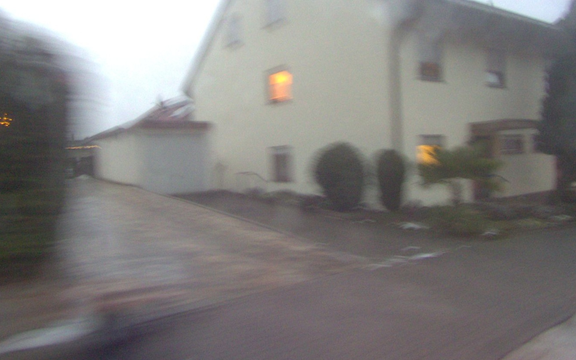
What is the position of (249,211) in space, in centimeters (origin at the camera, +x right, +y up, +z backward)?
(-103, -80, -1124)

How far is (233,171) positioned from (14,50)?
51.5ft

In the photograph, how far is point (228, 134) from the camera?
19.0m

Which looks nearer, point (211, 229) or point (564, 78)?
point (211, 229)

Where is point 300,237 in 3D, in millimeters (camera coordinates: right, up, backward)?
(194, -963, -7593)

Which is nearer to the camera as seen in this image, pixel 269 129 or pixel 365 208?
pixel 365 208

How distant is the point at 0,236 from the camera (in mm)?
3140

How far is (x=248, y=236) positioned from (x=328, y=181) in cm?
378

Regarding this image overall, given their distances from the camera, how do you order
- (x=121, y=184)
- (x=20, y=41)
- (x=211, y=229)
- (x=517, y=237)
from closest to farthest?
(x=20, y=41) → (x=211, y=229) → (x=517, y=237) → (x=121, y=184)

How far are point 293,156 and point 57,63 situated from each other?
12178 mm

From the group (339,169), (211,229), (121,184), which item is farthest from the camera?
(121,184)

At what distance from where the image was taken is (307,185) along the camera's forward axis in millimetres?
15013

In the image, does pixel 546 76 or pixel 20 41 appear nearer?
pixel 20 41

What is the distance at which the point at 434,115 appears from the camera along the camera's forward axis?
13.2 m

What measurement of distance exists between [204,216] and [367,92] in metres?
6.27

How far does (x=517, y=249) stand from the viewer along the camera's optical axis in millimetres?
8155

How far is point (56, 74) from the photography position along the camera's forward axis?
3490mm

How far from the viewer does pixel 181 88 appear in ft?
72.7

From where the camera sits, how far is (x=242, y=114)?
18.0 meters

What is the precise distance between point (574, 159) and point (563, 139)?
69 centimetres

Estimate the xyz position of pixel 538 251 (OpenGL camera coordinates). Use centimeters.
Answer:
(430, -119, -813)

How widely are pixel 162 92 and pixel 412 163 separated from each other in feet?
123

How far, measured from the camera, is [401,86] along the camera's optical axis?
1234 cm
